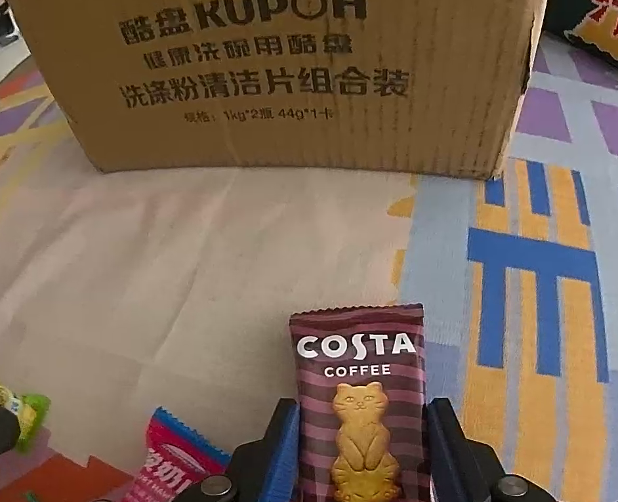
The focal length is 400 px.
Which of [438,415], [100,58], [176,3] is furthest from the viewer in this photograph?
[100,58]

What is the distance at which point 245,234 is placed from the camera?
179 mm

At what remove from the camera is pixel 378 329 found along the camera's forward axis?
12.0cm

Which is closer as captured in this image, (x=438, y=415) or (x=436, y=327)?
(x=438, y=415)

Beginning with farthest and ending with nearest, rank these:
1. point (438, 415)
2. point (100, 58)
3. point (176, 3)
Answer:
point (100, 58) > point (176, 3) > point (438, 415)

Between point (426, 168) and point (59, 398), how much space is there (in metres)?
0.195

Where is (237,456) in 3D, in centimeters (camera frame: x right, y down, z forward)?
(-1.8, 4.7, 8.5)

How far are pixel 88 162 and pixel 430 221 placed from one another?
0.727ft

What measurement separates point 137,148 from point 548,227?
21.0cm

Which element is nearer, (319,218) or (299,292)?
(299,292)

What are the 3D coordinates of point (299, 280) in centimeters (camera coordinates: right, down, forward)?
(-0.4, 1.2, 16.0)

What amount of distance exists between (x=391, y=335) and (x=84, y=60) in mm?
180

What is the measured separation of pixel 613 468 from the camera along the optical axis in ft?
0.310

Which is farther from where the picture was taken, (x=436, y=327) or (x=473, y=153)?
(x=473, y=153)

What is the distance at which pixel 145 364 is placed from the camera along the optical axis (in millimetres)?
148

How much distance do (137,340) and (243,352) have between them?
0.160ft

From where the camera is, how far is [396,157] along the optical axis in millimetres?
178

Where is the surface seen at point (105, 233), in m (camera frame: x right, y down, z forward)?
(-0.108, -0.012, 0.196)

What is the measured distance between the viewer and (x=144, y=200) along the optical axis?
205 millimetres

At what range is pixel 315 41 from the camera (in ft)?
0.446

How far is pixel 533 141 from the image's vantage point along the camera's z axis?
193mm

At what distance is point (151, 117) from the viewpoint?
0.182 meters

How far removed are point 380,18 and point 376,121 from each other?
4.9cm
